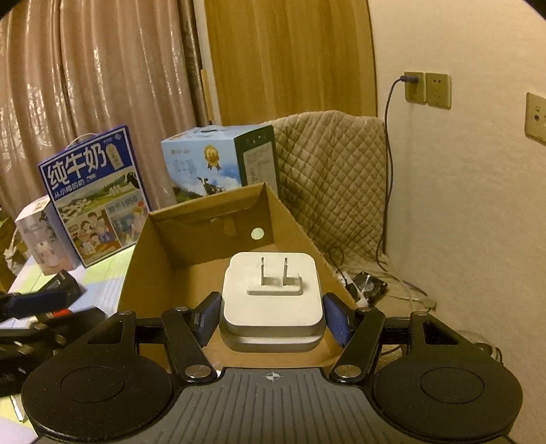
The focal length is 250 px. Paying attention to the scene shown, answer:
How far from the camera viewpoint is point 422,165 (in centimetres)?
62.8

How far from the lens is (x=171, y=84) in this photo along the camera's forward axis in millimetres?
1179

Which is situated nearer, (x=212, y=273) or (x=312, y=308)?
(x=312, y=308)

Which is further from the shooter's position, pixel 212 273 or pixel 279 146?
pixel 279 146

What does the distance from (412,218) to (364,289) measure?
0.904ft

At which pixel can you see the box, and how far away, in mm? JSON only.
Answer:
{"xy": [204, 235], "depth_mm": 450}

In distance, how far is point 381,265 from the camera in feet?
2.844

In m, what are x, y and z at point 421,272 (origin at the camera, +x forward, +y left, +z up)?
(0.741, -0.495, -0.119)

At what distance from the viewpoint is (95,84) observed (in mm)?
1039

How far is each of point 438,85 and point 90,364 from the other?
0.741 meters

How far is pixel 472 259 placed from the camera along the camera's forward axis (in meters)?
0.516

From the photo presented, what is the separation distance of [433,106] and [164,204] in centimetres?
150.5

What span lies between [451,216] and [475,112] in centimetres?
28.8

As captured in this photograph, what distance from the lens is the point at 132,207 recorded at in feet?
1.760

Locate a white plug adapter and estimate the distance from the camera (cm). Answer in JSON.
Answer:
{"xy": [273, 307], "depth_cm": 12.2}

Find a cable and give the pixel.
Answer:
(408,79)

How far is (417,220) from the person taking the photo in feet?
2.346

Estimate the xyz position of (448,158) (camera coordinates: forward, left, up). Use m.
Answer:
(0.520, -0.453, 0.200)

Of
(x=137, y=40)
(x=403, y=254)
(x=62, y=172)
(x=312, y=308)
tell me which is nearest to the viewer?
(x=312, y=308)

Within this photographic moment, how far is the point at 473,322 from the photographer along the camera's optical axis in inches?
20.58
